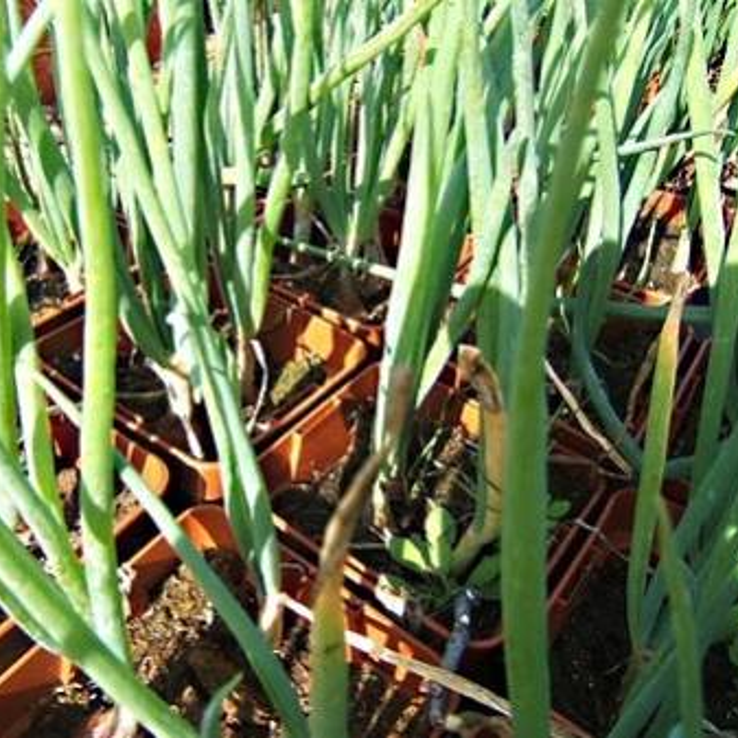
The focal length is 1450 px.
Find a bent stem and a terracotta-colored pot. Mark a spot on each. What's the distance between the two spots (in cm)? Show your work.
Bent stem: pixel (489, 456), depth: about 38.3 cm
Terracotta-colored pot: pixel (336, 445), depth: about 48.7 cm
Gap in the image plane: about 3.6 cm
Depth gap = 48.7 - 38.3 = 10.4 cm
Total distance = sqrt(gap in the image plane^2 + depth gap^2) = sqrt(3.6^2 + 10.4^2) = 11.0 cm
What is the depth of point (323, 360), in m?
0.53
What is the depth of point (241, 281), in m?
0.46
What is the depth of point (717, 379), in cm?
39.4
